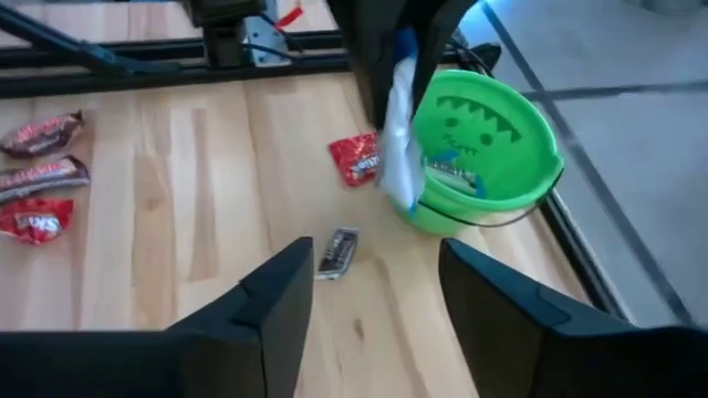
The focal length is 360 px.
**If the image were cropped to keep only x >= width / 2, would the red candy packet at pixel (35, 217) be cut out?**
Yes.

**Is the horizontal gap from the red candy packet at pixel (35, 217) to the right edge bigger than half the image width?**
Yes.

